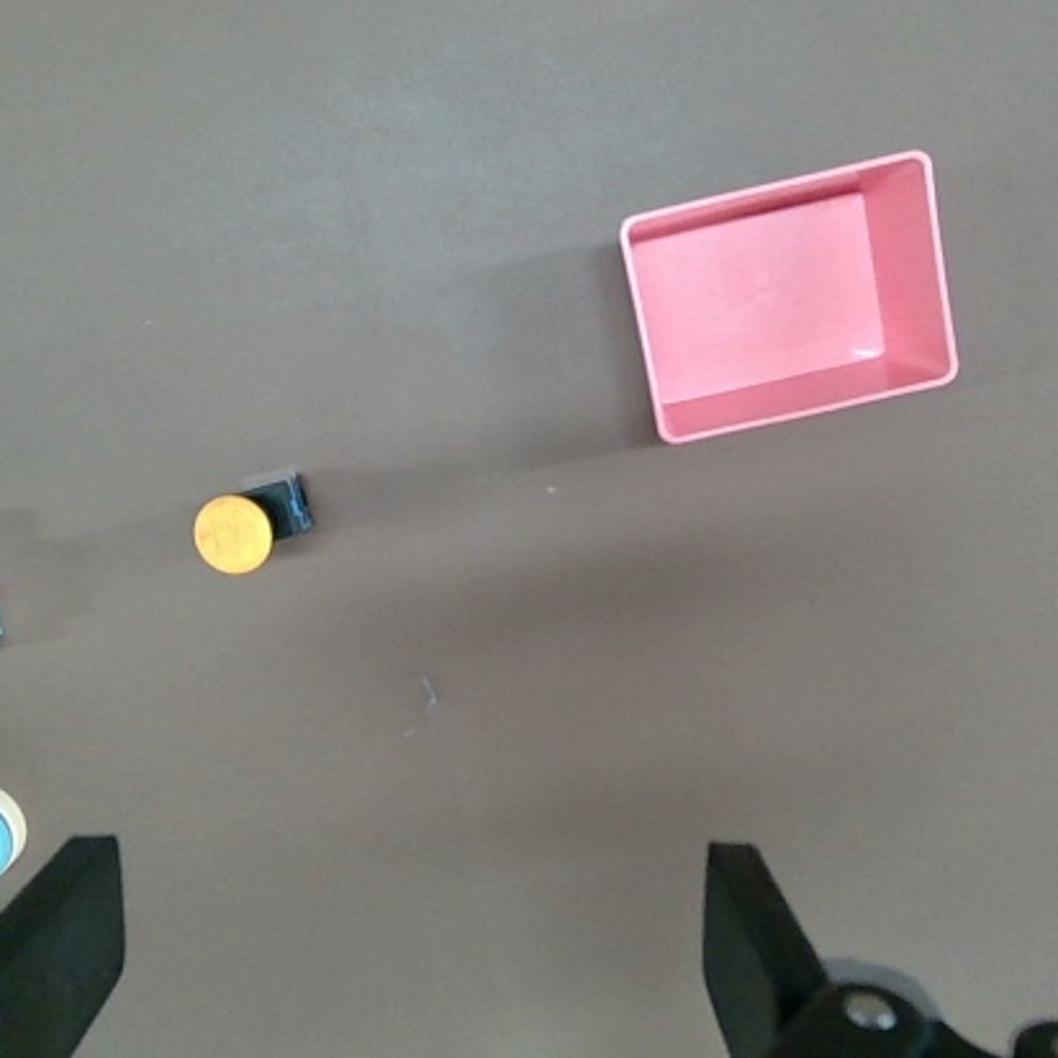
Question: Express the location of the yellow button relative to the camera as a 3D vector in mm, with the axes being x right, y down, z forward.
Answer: [-123, 11, 479]

